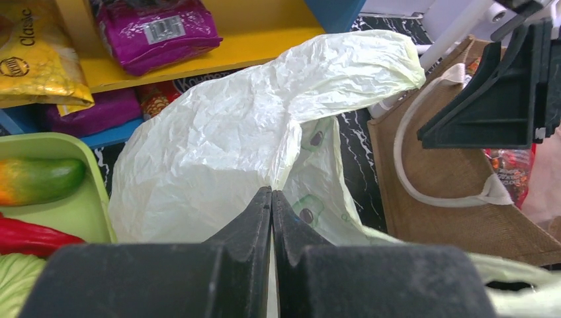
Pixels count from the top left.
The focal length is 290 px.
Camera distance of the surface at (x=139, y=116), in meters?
The depth is 0.477 meters.
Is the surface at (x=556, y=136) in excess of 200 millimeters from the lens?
Yes.
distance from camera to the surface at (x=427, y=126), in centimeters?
It's 31.7 centimeters away.
